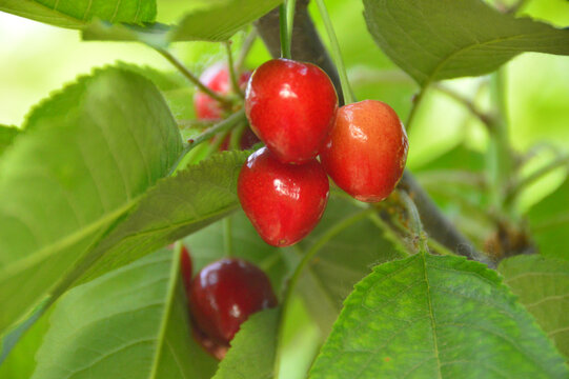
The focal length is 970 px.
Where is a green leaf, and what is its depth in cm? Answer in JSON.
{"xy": [171, 213], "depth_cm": 21.7}
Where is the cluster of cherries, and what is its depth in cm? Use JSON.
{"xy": [305, 137], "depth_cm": 20.6}
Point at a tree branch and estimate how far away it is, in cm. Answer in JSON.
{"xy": [321, 57], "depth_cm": 25.1}
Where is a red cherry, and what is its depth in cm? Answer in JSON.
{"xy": [290, 108], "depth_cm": 20.6}
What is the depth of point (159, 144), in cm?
21.2
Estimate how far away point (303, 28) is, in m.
0.248
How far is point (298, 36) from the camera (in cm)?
24.8
